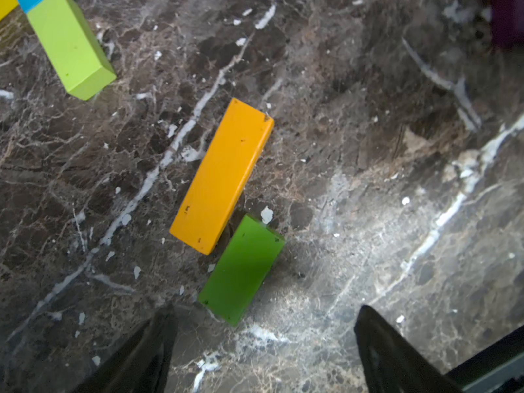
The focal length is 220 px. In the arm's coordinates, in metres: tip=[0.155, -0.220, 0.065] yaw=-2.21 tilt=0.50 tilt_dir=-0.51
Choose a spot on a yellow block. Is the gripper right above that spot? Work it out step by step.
Yellow block: pixel (246, 126)
Going straight down, the gripper lands at: (266, 280)
Gap right in the picture: about -0.012 m
Gap up in the picture: about 0.088 m
Picture right, in the arm's axes = (cos(yaw), sin(yaw)) = (cos(-2.21), sin(-2.21)) = (-0.597, -0.803)
Picture up, in the arm's axes = (-sin(yaw), cos(yaw)) = (0.803, -0.597)
Move = gap right * picture right + gap up * picture up = -0.012 * (-0.597, -0.803) + 0.088 * (0.803, -0.597) = (0.078, -0.043) m
New position = tip + move = (0.155, -0.220) + (0.078, -0.043) = (0.233, -0.263) m
Distance to move = sqrt(0.078^2 + (-0.043)^2) = 0.089 m
Lined up (within 0.02 m)? 0.089 >= 0.02, so no
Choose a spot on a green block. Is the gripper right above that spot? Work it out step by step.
Green block: pixel (254, 246)
Going straight down, the gripper lands at: (266, 280)
Gap right in the picture: about -0.007 m
Gap up in the picture: about 0.020 m
Picture right, in the arm's axes = (cos(yaw), sin(yaw)) = (cos(-2.21), sin(-2.21)) = (-0.597, -0.803)
Picture up, in the arm's axes = (-sin(yaw), cos(yaw)) = (0.803, -0.597)
Move = gap right * picture right + gap up * picture up = -0.007 * (-0.597, -0.803) + 0.020 * (0.803, -0.597) = (0.020, -0.006) m
New position = tip + move = (0.155, -0.220) + (0.020, -0.006) = (0.175, -0.226) m
Distance to move = sqrt(0.020^2 + (-0.006)^2) = 0.021 m
Lined up (within 0.02 m)? 0.021 >= 0.02, so no
